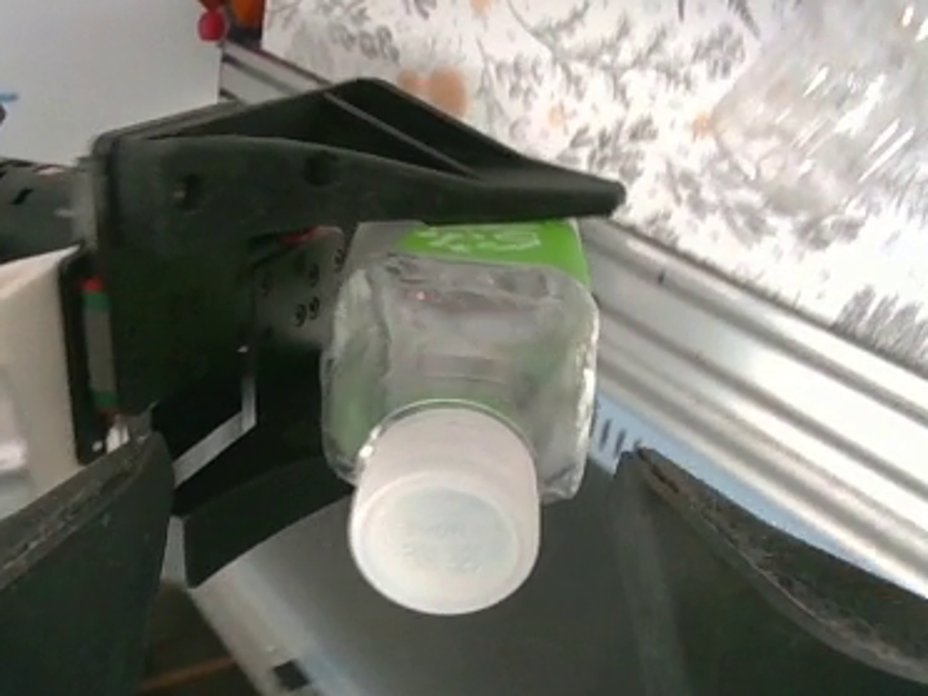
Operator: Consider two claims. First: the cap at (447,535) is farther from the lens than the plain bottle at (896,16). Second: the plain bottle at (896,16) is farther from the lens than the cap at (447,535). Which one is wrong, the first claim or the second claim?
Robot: the first claim
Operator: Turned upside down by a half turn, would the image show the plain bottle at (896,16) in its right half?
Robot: no
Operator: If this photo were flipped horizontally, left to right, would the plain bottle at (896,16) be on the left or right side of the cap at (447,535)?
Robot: left
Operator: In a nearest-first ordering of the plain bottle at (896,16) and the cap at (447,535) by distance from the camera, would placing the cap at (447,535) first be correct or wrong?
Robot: correct
